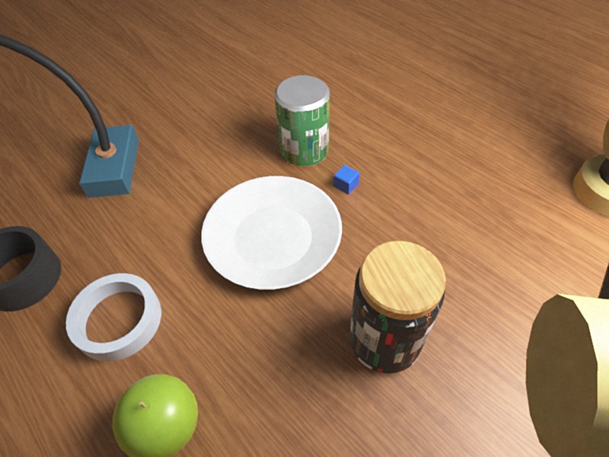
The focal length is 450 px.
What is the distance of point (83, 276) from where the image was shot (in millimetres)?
568

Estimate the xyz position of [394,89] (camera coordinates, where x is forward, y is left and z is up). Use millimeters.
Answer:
(770, -154, 236)

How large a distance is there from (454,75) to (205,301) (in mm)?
573

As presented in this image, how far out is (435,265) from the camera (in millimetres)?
395

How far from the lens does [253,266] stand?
563 mm

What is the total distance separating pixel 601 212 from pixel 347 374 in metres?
0.400

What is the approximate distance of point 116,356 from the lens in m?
0.494

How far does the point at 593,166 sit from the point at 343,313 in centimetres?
39.2

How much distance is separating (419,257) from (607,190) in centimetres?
34.3

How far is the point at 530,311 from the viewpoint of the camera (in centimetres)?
51.8

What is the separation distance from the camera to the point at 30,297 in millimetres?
536

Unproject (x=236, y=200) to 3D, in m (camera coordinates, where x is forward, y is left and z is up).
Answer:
(0.612, 0.092, 0.038)

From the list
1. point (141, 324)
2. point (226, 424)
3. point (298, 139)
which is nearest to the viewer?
point (226, 424)

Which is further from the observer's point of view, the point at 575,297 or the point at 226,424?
the point at 226,424

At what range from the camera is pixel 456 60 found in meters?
0.813

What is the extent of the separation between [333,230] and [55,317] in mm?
348

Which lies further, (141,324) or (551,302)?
(141,324)

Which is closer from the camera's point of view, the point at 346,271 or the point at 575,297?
the point at 575,297

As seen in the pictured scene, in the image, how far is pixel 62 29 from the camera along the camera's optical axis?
92.3cm

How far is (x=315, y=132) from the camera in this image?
0.615 meters

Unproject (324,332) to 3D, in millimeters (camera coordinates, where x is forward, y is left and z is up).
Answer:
(512, -23, -118)

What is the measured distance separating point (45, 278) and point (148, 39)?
0.555m

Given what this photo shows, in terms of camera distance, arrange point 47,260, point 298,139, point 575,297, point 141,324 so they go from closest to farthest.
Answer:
point 575,297, point 141,324, point 47,260, point 298,139
